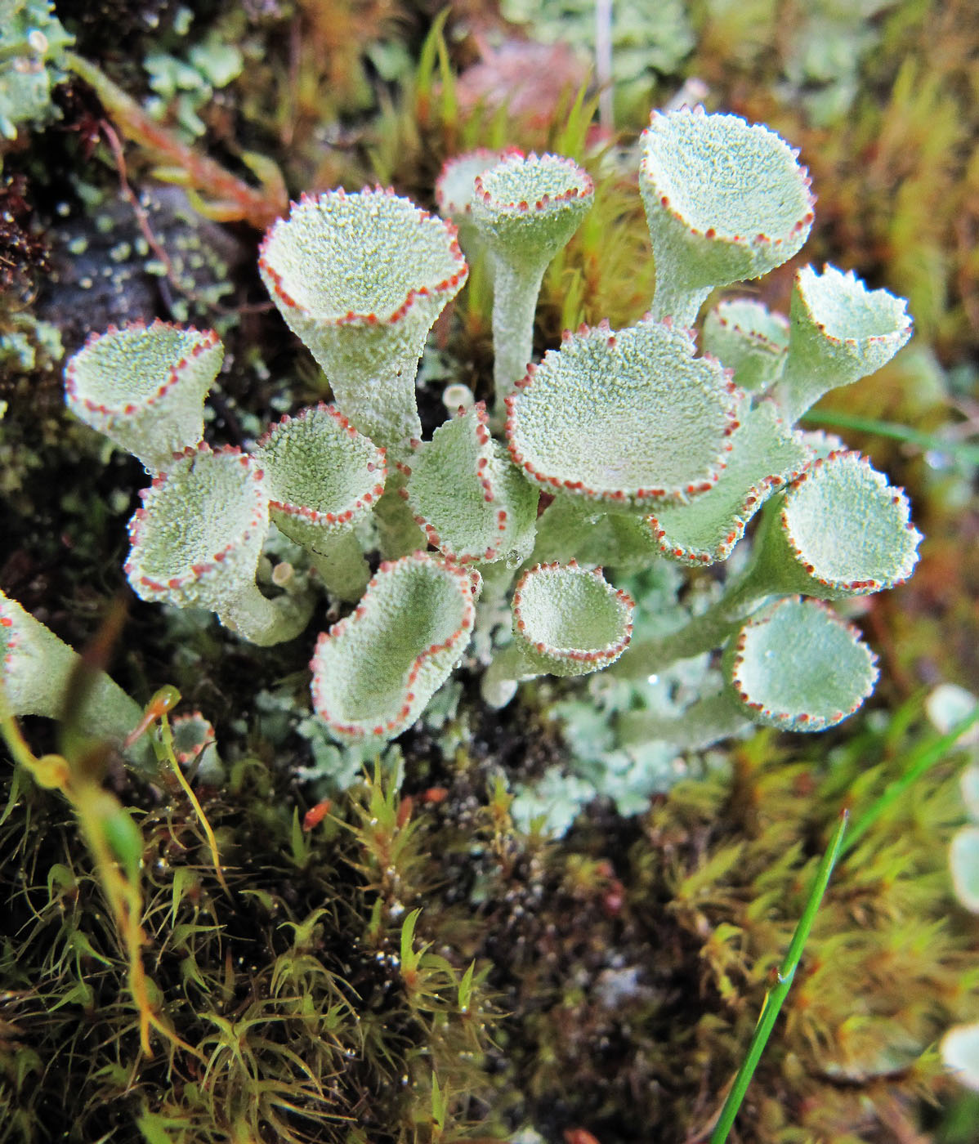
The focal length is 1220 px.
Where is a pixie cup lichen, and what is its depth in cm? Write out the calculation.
Location: (555, 459)
Opposite edges: (154, 482), (864, 459)
Size in the image = √((864 − 154)² + (482 − 459)²) = 710 px
Actual size ≈ 2.4 cm
Depth = focal length × actual size ÷ size in the image = 1220 × 2.4 ÷ 710 = 4.1 cm
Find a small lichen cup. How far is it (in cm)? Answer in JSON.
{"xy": [364, 299], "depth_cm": 4.1}
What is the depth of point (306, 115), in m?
0.056
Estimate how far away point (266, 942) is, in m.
0.044
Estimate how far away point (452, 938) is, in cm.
4.7
